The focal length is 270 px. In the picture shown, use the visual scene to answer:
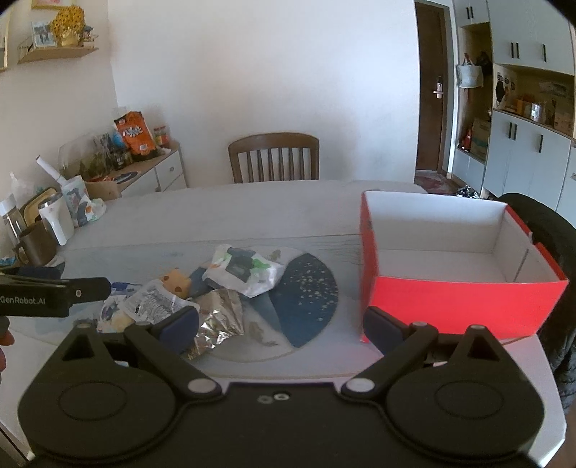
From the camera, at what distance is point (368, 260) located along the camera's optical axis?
30.9 cm

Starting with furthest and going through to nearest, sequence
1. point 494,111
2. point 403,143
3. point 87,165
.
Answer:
point 494,111 > point 403,143 > point 87,165

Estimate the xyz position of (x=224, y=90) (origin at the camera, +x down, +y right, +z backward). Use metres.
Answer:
(-0.781, -0.288, -1.158)

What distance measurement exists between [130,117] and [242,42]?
642mm

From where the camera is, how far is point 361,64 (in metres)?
1.05

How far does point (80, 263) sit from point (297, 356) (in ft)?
1.79

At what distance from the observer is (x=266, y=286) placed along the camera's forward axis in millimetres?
383

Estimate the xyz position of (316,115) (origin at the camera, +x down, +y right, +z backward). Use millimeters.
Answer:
(-657, 171, -1223)

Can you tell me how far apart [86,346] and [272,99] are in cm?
135.1

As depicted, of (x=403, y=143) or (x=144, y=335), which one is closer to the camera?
(x=144, y=335)

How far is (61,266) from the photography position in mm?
499

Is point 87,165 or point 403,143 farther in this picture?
point 403,143

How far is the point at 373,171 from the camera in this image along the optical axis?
4.493 feet

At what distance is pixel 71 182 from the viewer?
2.288 feet

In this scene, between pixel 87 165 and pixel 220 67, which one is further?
pixel 220 67

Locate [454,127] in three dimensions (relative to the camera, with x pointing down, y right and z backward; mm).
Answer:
(-1357, 1960, -2372)

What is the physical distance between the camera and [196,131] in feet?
4.20

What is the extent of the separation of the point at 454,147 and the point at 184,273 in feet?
10.55

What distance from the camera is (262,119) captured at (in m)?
1.25

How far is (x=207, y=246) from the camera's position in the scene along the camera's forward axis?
514mm

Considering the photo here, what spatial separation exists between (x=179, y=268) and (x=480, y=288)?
462 millimetres

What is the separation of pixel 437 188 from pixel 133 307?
2966 millimetres

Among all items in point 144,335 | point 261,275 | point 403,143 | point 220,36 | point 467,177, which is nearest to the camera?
point 144,335
